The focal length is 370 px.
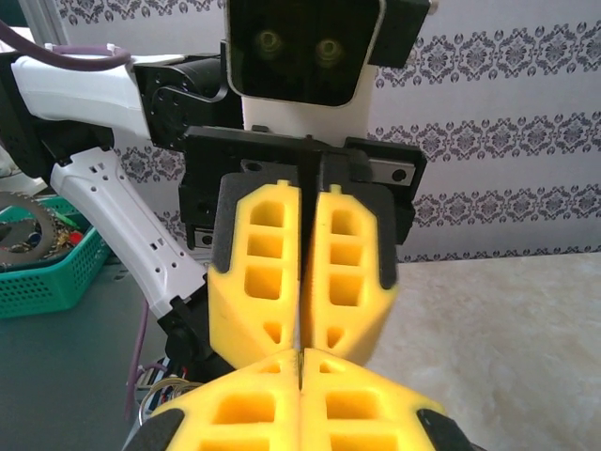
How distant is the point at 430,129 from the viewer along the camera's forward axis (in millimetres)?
635

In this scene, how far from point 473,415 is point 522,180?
1.476 ft

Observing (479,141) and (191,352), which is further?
(479,141)

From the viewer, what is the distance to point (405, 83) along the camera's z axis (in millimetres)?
599

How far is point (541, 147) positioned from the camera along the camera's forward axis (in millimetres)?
643

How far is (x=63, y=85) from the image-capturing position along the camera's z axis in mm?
311

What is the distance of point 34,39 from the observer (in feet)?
1.911

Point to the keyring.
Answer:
(169,390)

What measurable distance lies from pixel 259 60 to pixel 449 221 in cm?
67.6

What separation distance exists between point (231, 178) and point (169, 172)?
2.016 feet

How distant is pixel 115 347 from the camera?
556 mm

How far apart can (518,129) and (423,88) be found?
18.4 cm

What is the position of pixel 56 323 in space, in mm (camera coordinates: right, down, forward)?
(-411, 159, 617)

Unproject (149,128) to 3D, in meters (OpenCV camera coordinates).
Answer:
(-0.108, -0.072, 0.262)

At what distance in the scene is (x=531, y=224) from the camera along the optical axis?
2.345 ft

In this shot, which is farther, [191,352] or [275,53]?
[191,352]

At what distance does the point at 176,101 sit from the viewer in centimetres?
23.5

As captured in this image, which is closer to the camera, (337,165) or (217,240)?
(217,240)

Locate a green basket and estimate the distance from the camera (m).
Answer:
[46, 282], 0.595 m
